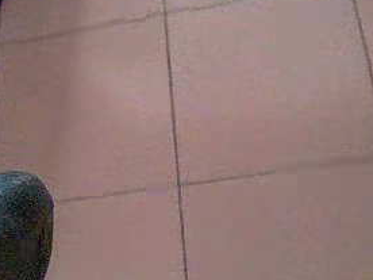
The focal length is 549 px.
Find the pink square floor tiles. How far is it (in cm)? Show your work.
Pixel: (269, 80)
Endpoints: (175, 101), (364, 66)
Size in pixels = sqrt((364 - 175)^2 + (101 - 66)^2) = 192 px
True size: about 28.6 cm
Depth = focal length * true size / size in pixels = 549 * 28.6 / 192 = 81.8 cm
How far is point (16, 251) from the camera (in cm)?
8.1
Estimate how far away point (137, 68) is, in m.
0.87
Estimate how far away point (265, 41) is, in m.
0.84
